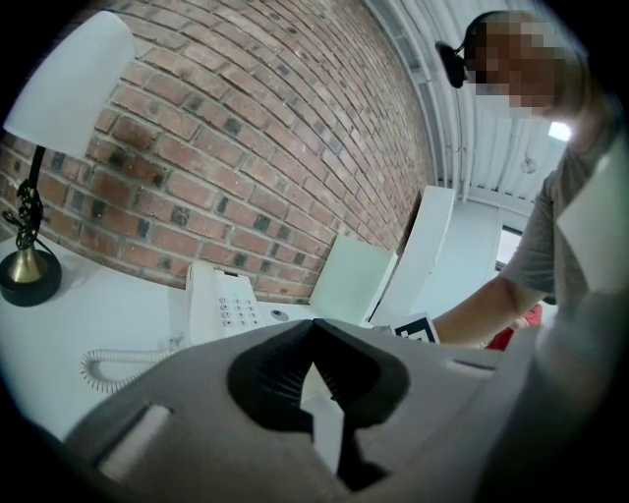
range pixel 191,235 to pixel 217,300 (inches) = 6.5
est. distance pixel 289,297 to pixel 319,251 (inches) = 8.3
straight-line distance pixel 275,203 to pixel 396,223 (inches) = 37.0
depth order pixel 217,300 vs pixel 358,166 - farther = pixel 358,166
